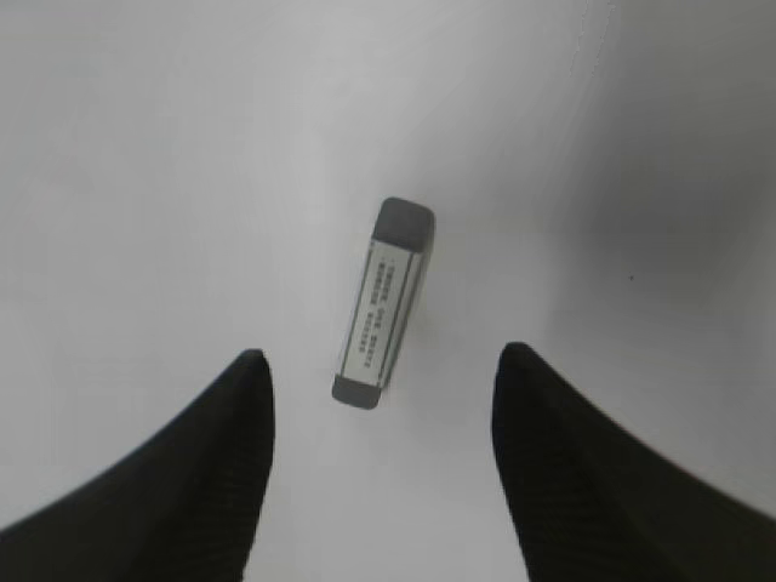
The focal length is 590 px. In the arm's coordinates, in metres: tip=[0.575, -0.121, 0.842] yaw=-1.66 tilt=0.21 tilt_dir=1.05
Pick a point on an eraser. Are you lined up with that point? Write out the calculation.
Eraser: at (405, 224)
Where the gripper would land: (418, 290)
Gap right in the image ≈ -0.005 m
Gap up in the image ≈ 0.020 m
Image right, in the arm's axes = (cos(yaw), sin(yaw)) = (cos(-1.66), sin(-1.66)) = (-0.089, -0.996)
Image up, in the arm's axes = (-sin(yaw), cos(yaw)) = (0.996, -0.089)
Move = gap right × image right + gap up × image up = -0.005 × (-0.089, -0.996) + 0.020 × (0.996, -0.089) = (0.020, 0.003) m
New position = tip + move = (0.575, -0.121) + (0.020, 0.003) = (0.595, -0.118) m
Length of the move = √(0.020² + 0.003²) = 0.02022 m
Lined up (within 0.02 m)? 0.02022 ≥ 0.02, so no
